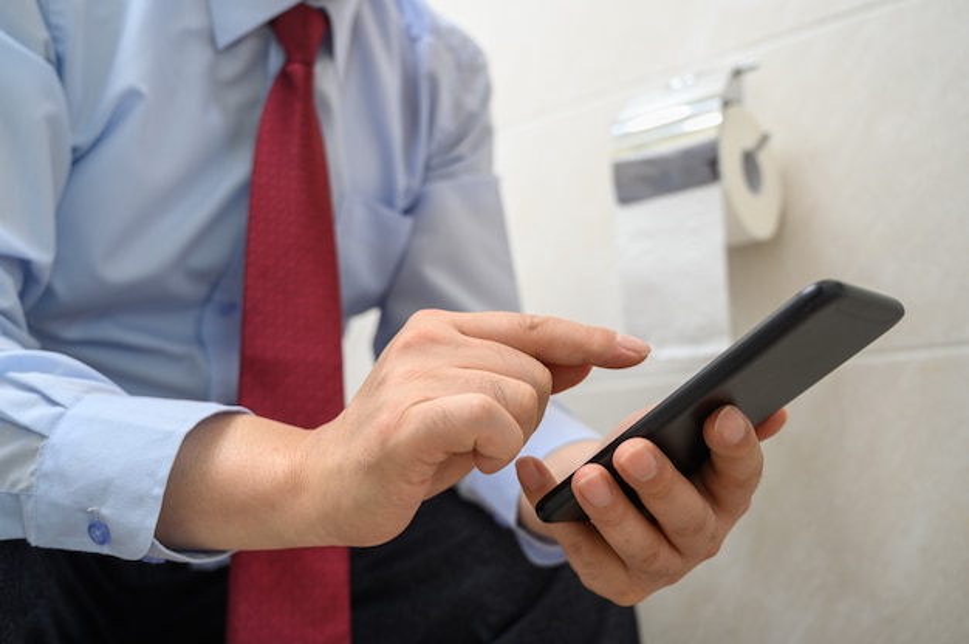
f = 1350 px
What depth would a depth sensor at the camera report for the shirt cuff at <110, 474>?
A) 1065 mm B) 292 mm C) 153 mm D) 558 mm
D

Which is closer to where the photo was taken from, point <901, 220> or point <737, 438>?
A) point <737, 438> B) point <901, 220>
A

Judging from the image, how far is the shirt cuff at <110, 474> from the black smartphone at <749, 376>?
A) 568 mm B) 262 mm C) 2667 mm D) 1230 mm
B

What's the camera depth reading for the black smartphone?
A) 274 mm B) 145 mm C) 517 mm
C

Distance, point <147, 144> to point <737, 438>?
A) 176 mm B) 90 mm C) 345 mm
C

Is the distance from the camera to point <475, 359> smaller than the distance from the camera to point <147, 144>?
A) No B) Yes
B

